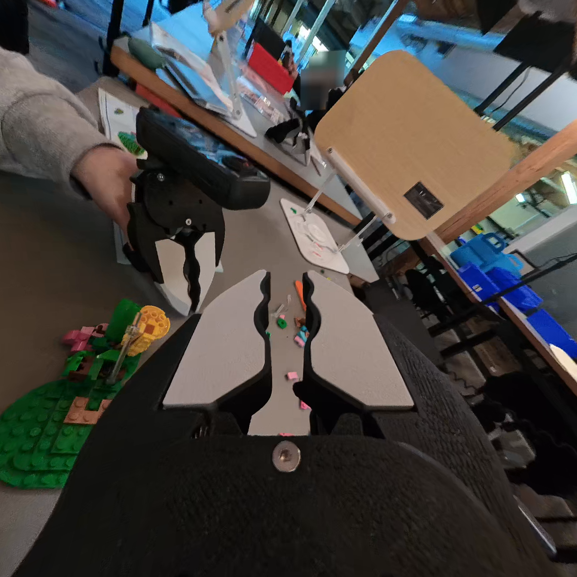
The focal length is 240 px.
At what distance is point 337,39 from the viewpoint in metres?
4.876

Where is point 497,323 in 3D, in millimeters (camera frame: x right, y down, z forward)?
(1276, 212, 1476)

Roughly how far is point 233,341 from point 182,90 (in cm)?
67.1

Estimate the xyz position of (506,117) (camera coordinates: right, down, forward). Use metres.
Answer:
(1.394, -1.096, 1.550)

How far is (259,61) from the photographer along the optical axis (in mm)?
1445

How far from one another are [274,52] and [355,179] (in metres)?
1.687

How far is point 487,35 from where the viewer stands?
3451 mm

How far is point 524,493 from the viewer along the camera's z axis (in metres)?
1.748

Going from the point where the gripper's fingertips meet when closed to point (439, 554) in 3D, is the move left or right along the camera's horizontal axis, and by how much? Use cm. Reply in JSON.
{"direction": "right", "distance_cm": 2.4}

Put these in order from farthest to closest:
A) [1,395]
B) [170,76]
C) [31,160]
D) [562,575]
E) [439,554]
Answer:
[562,575]
[170,76]
[31,160]
[1,395]
[439,554]

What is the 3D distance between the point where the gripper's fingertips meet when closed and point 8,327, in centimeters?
21.1

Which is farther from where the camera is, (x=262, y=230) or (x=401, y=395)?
(x=262, y=230)

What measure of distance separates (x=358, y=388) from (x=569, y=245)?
13.809ft

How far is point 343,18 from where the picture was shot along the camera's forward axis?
4.854m

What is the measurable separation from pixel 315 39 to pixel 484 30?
5.890 metres

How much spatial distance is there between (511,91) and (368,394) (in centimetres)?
559.8

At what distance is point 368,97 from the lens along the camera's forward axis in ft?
1.636

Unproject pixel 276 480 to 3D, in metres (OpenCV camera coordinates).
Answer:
(-0.002, 0.037, 0.047)

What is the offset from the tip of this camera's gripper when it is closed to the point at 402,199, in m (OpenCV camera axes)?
(0.234, -0.173, 0.351)

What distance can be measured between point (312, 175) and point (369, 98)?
30.8cm

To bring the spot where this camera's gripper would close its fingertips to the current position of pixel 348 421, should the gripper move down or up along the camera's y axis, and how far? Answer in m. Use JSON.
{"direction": "down", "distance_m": 0.041}

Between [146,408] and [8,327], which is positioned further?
[8,327]

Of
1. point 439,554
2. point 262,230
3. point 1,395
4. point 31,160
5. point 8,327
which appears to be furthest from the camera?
point 262,230

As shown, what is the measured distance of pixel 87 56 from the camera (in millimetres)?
1888

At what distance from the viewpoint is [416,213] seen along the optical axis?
0.488 metres

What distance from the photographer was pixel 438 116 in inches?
18.14

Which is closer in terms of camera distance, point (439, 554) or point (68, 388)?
point (439, 554)
